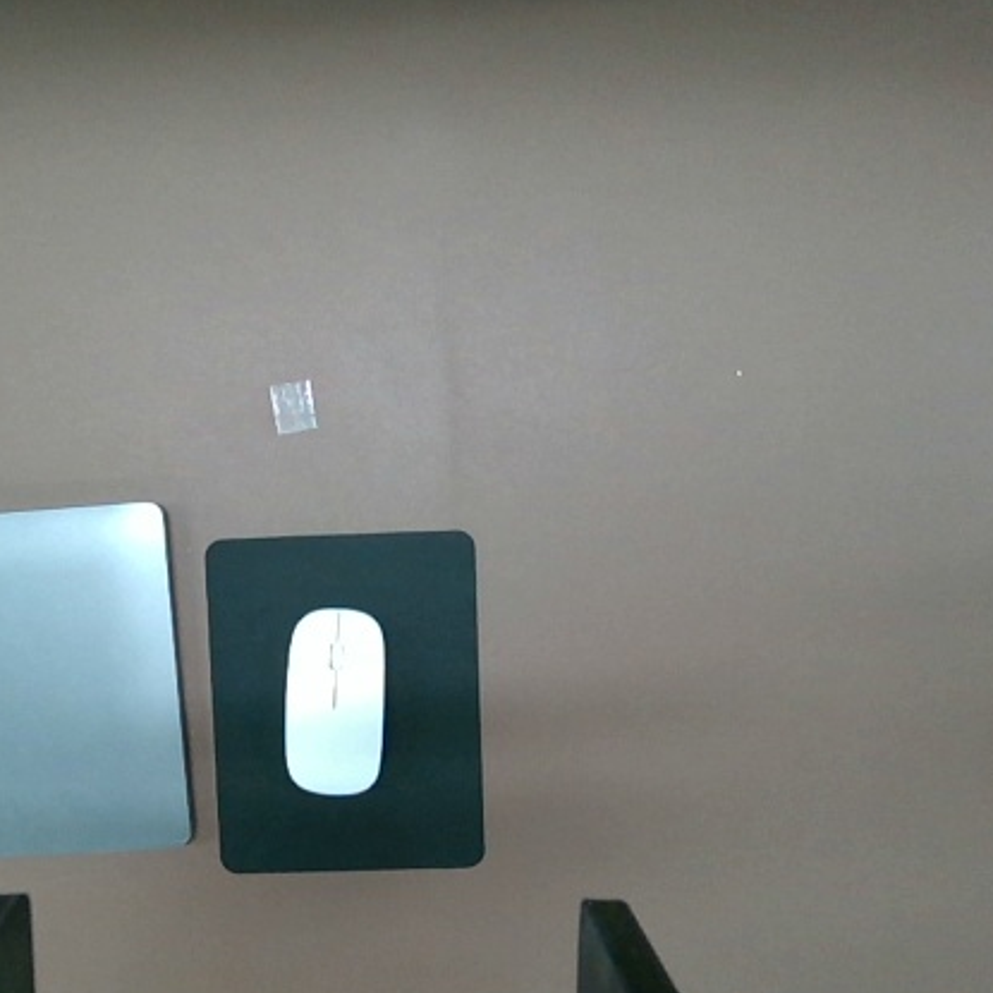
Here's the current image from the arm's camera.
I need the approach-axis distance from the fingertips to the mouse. 374 mm
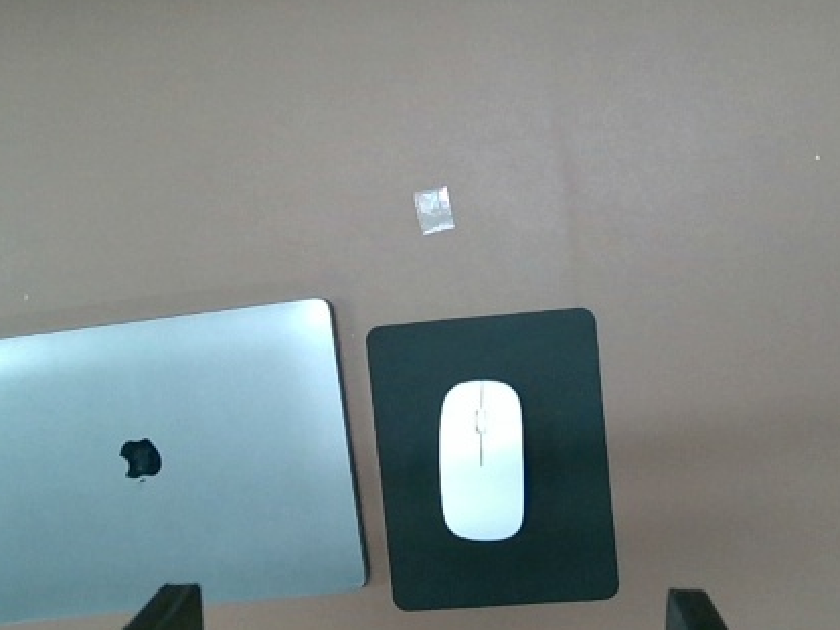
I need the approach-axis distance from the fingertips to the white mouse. 369 mm
